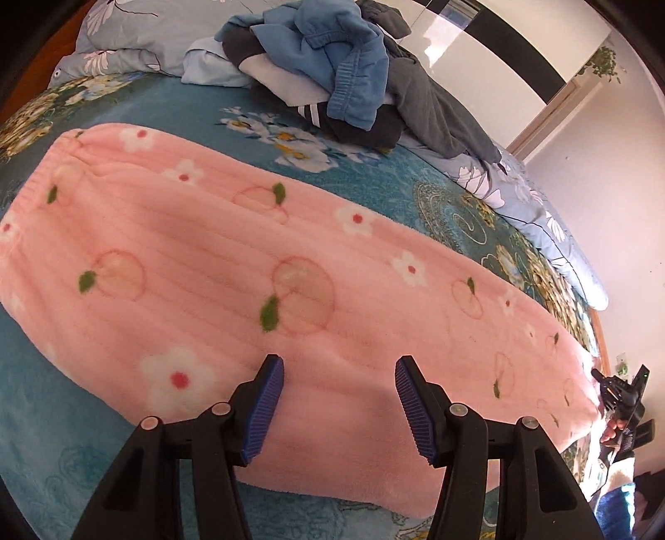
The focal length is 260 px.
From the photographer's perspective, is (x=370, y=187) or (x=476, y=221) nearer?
(x=370, y=187)

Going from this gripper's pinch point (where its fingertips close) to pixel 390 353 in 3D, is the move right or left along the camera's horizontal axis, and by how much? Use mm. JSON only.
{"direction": "right", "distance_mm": 33}

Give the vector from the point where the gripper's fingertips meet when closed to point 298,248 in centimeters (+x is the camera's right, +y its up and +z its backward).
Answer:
(-2.4, 6.3, -3.0)

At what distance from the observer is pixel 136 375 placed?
88 millimetres

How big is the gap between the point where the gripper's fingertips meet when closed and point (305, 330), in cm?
2.3

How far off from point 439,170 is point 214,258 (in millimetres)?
429

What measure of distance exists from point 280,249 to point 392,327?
3.42 inches

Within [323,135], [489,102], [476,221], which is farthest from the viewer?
[489,102]

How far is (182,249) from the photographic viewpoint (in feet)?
0.416

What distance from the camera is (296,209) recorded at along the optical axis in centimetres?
17.6

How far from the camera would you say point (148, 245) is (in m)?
0.118

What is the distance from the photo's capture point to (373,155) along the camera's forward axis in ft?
1.090

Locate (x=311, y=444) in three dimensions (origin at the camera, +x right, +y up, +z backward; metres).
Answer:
(-0.012, -0.075, -0.109)

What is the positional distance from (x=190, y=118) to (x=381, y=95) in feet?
0.802

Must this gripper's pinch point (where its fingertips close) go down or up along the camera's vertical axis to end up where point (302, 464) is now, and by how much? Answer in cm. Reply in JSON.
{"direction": "down", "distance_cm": 4.8}

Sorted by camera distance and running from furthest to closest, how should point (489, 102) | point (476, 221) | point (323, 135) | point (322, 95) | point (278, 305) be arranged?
point (489, 102) > point (476, 221) > point (323, 135) > point (322, 95) > point (278, 305)

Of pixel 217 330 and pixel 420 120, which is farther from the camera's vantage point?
pixel 420 120

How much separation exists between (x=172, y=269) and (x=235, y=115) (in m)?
0.282

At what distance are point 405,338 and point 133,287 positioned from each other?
0.550ft

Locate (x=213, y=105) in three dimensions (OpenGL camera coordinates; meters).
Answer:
(-0.180, 0.273, -0.266)

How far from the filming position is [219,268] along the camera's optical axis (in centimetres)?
13.2

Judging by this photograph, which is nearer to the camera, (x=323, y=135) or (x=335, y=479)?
(x=335, y=479)

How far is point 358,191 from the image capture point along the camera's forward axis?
27.1 cm

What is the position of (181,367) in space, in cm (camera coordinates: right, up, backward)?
(-7.3, -3.6, -10.1)

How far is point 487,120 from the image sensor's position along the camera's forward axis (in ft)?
4.002

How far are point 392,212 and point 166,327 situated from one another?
9.82 inches

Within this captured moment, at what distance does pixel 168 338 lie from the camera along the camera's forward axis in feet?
0.341
